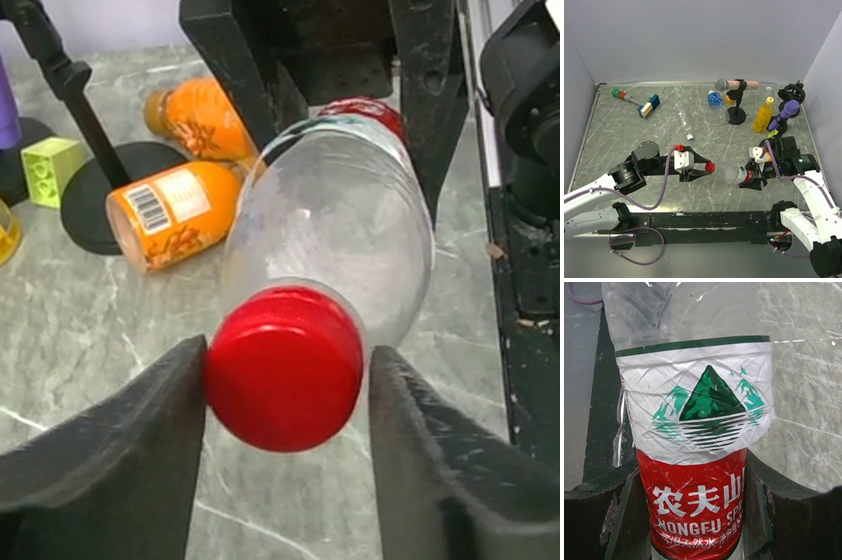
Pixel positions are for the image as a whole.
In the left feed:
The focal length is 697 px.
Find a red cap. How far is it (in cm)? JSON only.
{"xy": [286, 367], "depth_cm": 13.2}
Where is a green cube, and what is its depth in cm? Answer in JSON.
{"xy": [55, 169], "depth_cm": 57.4}
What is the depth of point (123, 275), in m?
0.534
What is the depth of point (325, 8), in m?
0.246
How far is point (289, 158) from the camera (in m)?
0.212
